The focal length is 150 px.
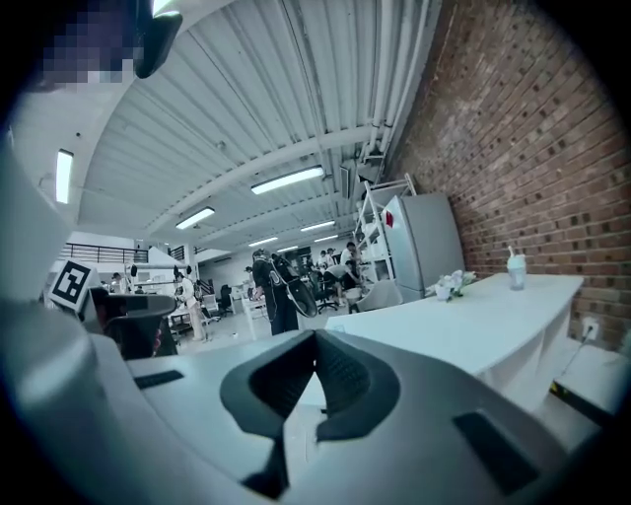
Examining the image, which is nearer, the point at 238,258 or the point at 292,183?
the point at 292,183

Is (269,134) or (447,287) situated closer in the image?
(447,287)

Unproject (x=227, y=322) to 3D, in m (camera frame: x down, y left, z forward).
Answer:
(1.986, 2.636, 3.791)

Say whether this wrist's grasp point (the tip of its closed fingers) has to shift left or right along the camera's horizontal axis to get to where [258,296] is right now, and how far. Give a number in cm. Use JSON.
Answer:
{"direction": "left", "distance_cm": 70.0}

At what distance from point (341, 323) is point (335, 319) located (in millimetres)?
84

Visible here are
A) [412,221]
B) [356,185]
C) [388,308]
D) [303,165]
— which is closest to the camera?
[388,308]

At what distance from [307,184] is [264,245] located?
2483 millimetres

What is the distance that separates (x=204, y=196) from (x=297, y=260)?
3.266m

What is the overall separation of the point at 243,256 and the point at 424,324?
5.045 meters

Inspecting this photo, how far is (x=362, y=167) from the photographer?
2.299 meters

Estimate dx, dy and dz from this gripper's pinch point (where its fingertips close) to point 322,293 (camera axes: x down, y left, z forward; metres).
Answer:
(0.911, -0.156, 3.517)

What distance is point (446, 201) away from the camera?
110.9 centimetres

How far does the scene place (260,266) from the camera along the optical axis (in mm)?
1679

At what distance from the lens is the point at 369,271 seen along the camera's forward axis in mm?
3039

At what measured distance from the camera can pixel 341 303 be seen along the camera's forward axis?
3.589m

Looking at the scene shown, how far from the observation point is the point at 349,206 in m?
4.366

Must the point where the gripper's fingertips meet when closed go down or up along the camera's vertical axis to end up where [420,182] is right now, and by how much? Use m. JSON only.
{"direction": "up", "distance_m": 0.960}

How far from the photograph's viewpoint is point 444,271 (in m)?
1.070

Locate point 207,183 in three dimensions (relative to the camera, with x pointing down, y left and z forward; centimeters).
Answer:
(-129.0, 199.4, 221.6)

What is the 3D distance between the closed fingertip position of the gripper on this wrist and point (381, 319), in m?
0.727

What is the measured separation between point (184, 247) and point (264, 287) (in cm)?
453.7

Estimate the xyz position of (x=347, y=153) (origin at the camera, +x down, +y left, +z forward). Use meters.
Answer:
(-1.843, -0.558, 2.383)

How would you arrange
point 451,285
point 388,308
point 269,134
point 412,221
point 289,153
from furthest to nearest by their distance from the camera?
point 289,153 → point 269,134 → point 412,221 → point 388,308 → point 451,285

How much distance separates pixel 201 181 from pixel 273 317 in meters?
2.621

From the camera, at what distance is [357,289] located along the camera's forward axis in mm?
3075

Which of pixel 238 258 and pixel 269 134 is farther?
pixel 238 258

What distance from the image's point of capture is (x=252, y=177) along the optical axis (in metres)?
2.460
